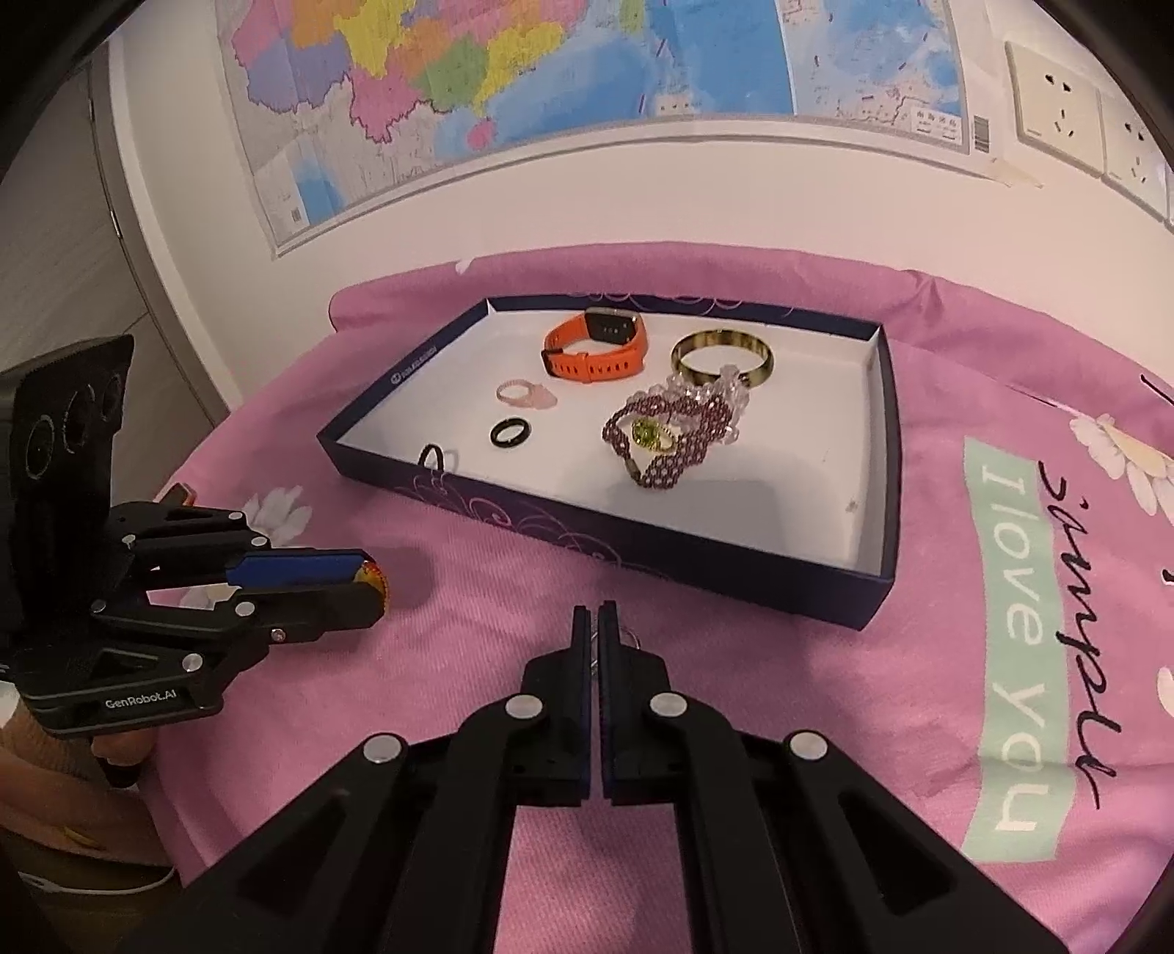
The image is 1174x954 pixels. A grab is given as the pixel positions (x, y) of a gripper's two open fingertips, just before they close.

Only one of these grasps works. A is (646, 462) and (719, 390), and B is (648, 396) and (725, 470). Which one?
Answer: B

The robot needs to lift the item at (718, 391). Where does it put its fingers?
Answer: [[616, 456], [759, 395]]

